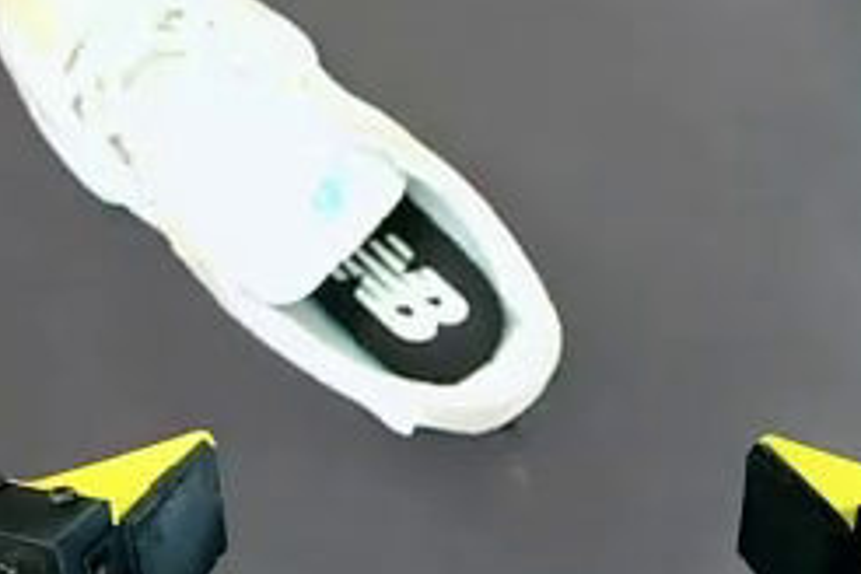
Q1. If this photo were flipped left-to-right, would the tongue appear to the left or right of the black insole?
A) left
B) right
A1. B

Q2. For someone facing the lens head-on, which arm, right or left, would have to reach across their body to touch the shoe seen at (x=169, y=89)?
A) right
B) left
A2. B

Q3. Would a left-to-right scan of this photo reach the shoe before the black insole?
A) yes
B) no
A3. A

